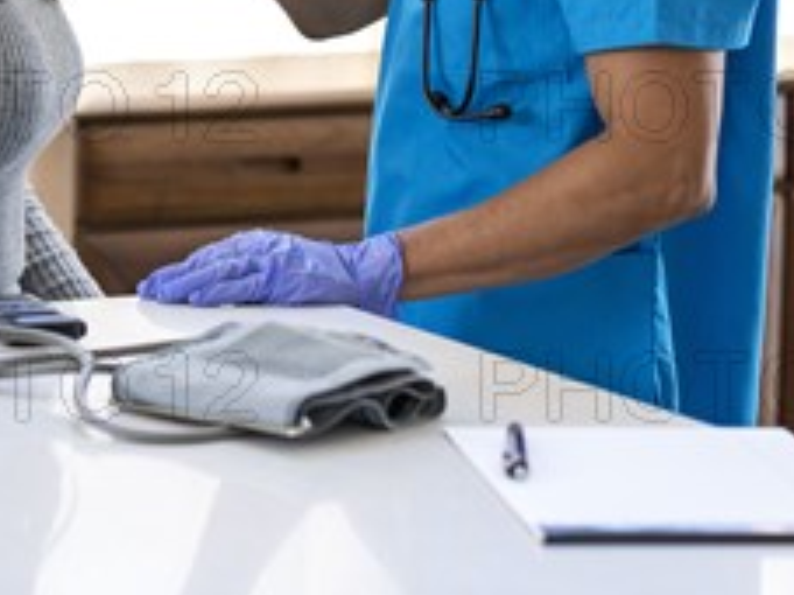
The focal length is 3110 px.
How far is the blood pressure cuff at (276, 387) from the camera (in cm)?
194.0
